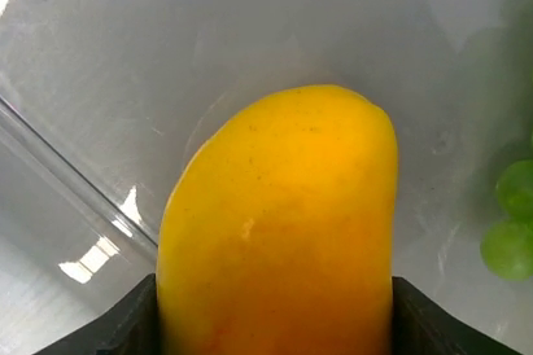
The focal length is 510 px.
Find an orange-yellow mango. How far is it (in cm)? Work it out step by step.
Pixel: (278, 292)
Opposite edges: (159, 295), (391, 302)
Size in the image = sqrt((391 - 159)^2 + (302 - 295)^2) = 232 px
Physical size ≈ 5.6 cm
Distance from the camera = focal length * physical size / size in the image = 510 * 5.6 / 232 = 12.3 cm
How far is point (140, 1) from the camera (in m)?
0.134
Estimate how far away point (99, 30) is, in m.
0.136
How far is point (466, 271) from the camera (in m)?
0.174
